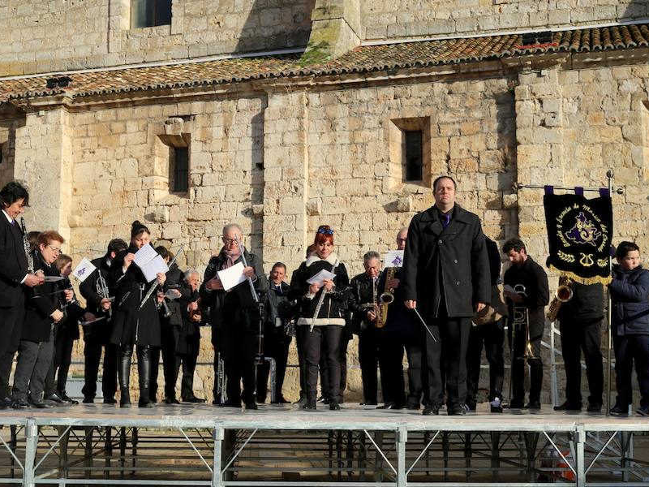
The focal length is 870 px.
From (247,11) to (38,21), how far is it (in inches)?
213

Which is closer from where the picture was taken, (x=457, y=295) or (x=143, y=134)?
(x=457, y=295)

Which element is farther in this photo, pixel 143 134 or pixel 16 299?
pixel 143 134

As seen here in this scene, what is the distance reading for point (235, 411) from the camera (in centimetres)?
841

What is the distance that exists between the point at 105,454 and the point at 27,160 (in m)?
9.34

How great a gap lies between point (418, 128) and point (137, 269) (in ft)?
28.0

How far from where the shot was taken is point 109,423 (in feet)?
20.5

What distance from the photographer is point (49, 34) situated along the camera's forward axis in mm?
20929

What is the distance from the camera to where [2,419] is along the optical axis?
648 cm

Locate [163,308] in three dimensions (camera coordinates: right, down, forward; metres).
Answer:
(-1.89, 0.76, 10.24)

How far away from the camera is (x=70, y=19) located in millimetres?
20906

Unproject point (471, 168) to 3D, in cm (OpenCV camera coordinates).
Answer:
(261, -133, 1538)

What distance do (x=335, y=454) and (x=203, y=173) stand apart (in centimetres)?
716

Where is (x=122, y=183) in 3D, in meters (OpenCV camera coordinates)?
(-4.01, -1.18, 17.30)

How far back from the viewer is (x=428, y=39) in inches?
714

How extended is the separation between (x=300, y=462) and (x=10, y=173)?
1011cm

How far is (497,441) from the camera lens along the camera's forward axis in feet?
29.4

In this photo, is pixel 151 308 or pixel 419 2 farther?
pixel 419 2

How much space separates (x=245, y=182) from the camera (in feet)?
54.1

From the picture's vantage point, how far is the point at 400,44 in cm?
1803

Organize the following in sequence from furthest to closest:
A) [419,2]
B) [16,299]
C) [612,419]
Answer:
1. [419,2]
2. [16,299]
3. [612,419]

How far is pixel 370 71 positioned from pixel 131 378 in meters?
7.22

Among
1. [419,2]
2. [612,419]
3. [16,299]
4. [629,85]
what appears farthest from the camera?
[419,2]
